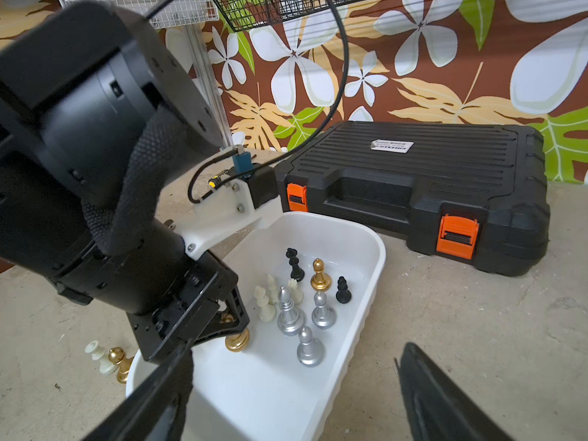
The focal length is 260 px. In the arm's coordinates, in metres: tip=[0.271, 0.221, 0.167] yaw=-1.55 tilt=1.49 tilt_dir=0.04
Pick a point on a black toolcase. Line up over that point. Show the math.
Black toolcase: pixel (424, 183)
Going straight down, the gripper lands: below the image
Offset right in the image ≈ 0.151 m
Offset up in the image ≈ 0.241 m
Image right, in the arm's axes = (cos(yaw), sin(yaw)) = (cos(-1.55), sin(-1.55)) = (0.021, -1.000)
Image up, in the arm's axes = (-sin(yaw), cos(yaw)) = (1.000, 0.021)
Move = offset right · image right + offset up · image up = 0.151 · (0.021, -1.000) + 0.241 · (1.000, 0.021) = (0.244, -0.146) m
New position = tip + move = (0.271, 0.221) + (0.244, -0.146) = (0.515, 0.075) m
Length of the move = √(0.244² + (-0.146)²) = 0.284 m
Lined up before moving (within 0.02 m)? 0.284 ≥ 0.02, so no
